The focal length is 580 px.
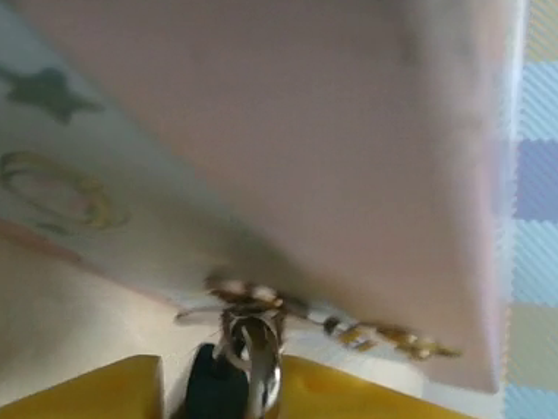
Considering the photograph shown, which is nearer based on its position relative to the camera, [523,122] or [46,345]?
[46,345]

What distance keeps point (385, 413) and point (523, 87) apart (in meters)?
0.664

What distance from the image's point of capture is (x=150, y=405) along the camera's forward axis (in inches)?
3.11

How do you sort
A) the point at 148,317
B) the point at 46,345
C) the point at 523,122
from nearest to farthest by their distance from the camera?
the point at 46,345 → the point at 148,317 → the point at 523,122

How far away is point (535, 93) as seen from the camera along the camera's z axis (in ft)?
2.167

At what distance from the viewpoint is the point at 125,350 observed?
0.128 metres

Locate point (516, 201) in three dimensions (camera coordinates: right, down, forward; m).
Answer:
(0.256, -0.010, 0.661)

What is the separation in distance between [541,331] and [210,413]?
63.2 centimetres

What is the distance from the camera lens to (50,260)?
0.103 metres

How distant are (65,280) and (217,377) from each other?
0.124ft

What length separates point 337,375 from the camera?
3.36 inches

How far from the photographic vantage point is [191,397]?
0.088m

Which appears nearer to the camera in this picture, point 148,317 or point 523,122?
point 148,317

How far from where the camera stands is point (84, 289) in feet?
0.371

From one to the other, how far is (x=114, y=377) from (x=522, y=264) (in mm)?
641

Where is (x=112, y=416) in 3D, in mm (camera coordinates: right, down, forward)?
(-20, 25, 70)

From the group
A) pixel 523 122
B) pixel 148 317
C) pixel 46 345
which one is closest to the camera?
pixel 46 345

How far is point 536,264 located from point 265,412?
629 millimetres

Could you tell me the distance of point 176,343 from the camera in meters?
0.148

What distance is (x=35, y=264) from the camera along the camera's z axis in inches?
3.92

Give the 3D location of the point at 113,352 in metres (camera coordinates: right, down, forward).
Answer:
(-0.036, 0.031, 0.124)

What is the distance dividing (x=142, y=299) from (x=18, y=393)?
0.127 ft
